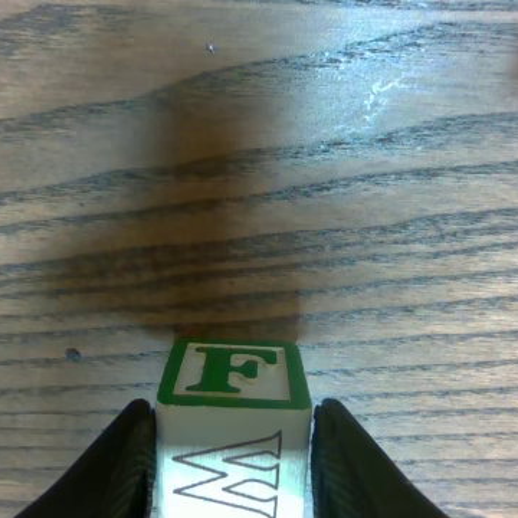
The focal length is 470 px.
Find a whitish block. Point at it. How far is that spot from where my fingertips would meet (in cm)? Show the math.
Where the fingertips would meet: pixel (223, 425), depth: about 9.5 cm
Whitish block: pixel (233, 409), depth: about 8.4 cm
Ahead = object depth - fingertip depth = 8.4 - 9.5 = -1.1 cm
Right of the fingertips: about 0.2 cm
Down from the fingertips: about -0.7 cm
Total distance = sqrt(ahead^2 + right^2 + down^2) = sqrt((-1.1)^2 + 0.2^2 + (-0.7)^2) = 1.3 cm
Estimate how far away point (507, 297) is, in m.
0.109
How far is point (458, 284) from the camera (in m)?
0.109
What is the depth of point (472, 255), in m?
0.107
